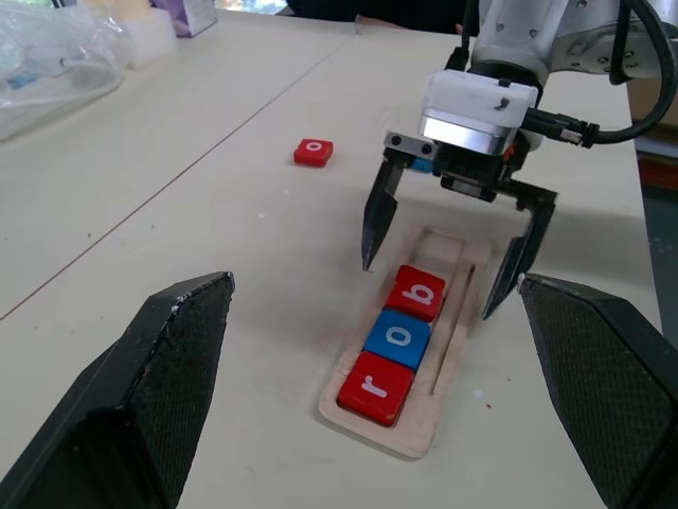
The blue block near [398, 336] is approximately 0.031 metres in width.
